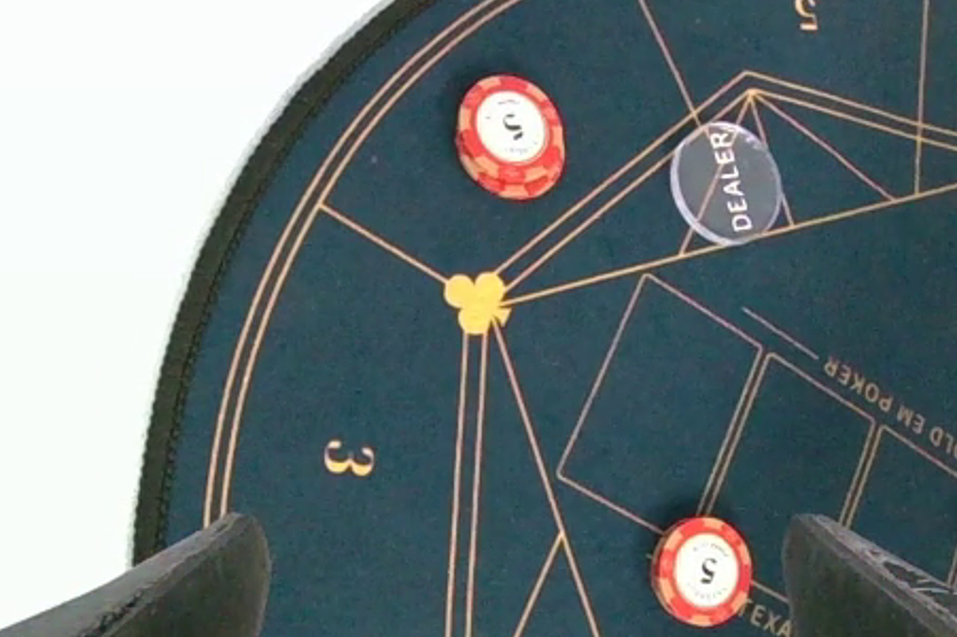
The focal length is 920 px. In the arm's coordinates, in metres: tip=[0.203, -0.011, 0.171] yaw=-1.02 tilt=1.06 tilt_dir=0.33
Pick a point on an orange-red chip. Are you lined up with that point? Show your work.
Orange-red chip: at (701, 576)
Spot straight below the gripper: (342, 549)
Error right in the picture ~ 0.132 m
Error up in the picture ~ -0.011 m
Picture right, in the arm's axes = (cos(yaw), sin(yaw)) = (cos(-1.02), sin(-1.02)) = (0.523, -0.852)
Picture up, in the arm's axes = (-sin(yaw), cos(yaw)) = (0.852, 0.523)
Move = error right * picture right + error up * picture up = 0.132 * (0.523, -0.852) + (-0.011) * (0.852, 0.523) = (0.060, -0.118) m
Goal = tip + move = (0.203, -0.011) + (0.060, -0.118) = (0.263, -0.129) m
Length of the move = sqrt(0.060**2 + (-0.118)**2) = 0.132 m
Lined up (within 0.02 m)? 0.132 >= 0.02, so no
